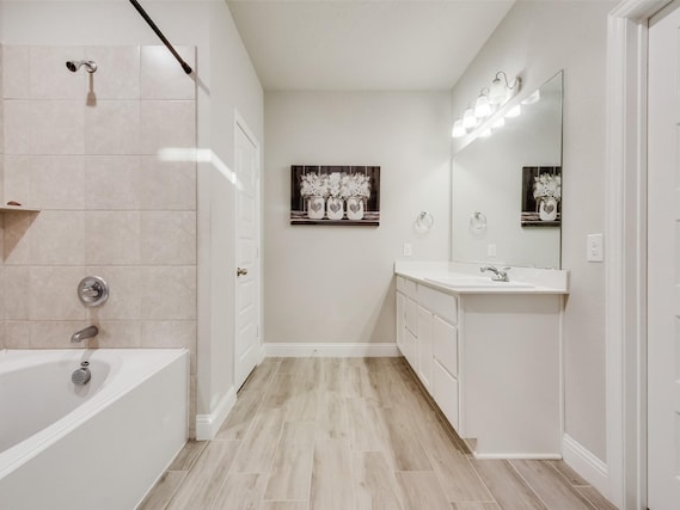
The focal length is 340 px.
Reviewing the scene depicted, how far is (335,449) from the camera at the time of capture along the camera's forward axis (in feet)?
5.77

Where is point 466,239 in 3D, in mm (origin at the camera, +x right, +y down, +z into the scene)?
(1081, -133, 2898)

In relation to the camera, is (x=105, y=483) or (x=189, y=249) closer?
(x=105, y=483)

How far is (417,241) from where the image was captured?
328cm

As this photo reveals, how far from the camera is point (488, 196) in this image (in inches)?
101

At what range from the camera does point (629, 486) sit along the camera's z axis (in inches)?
53.8

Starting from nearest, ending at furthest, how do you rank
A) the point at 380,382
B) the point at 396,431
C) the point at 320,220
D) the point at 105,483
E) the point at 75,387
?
the point at 105,483 → the point at 75,387 → the point at 396,431 → the point at 380,382 → the point at 320,220

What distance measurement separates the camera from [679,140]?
48.3 inches

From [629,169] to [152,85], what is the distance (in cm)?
228

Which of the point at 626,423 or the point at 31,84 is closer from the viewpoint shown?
the point at 626,423

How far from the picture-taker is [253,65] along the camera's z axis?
2.83 meters

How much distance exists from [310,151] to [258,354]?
77.9 inches

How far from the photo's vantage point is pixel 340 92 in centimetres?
327

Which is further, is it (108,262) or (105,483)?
(108,262)

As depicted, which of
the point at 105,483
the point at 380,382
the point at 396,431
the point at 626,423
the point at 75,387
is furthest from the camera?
the point at 380,382

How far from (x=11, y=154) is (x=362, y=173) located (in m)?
2.48

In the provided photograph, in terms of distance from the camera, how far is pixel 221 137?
2.03 meters

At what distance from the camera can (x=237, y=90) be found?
2355 millimetres

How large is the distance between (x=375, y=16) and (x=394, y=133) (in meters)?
1.15

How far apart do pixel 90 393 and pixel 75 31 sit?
1924 mm

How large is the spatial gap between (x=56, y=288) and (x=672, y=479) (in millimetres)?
2894

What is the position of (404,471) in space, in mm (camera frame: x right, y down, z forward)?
(304, 1025, 1599)

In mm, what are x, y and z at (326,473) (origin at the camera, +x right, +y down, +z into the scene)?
(-63, 1021, 1569)
